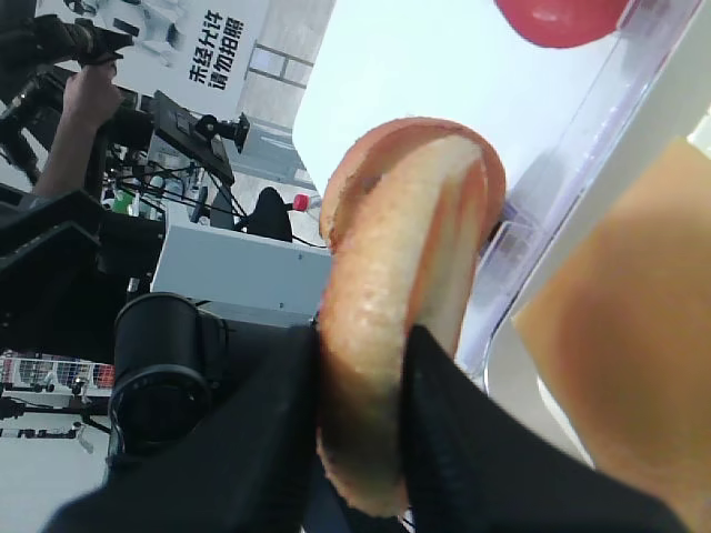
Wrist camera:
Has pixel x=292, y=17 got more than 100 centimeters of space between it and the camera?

yes

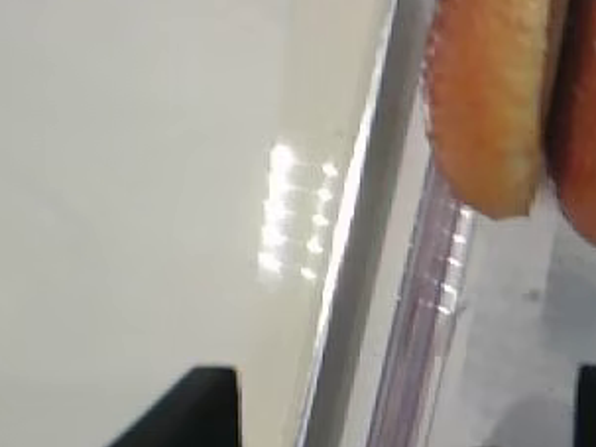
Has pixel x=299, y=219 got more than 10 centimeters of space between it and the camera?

yes

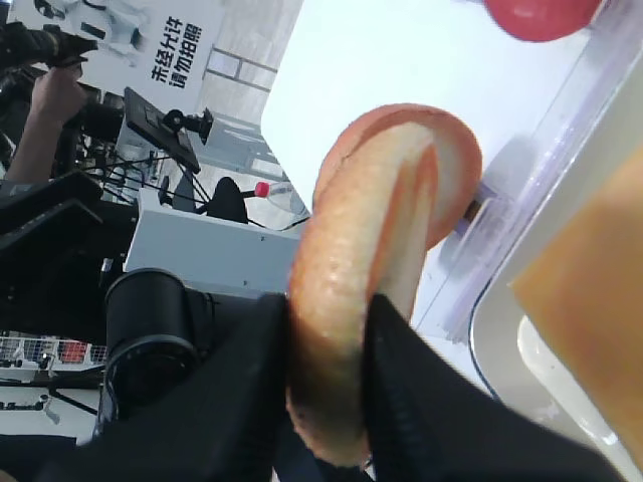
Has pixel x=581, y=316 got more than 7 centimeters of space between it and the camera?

yes

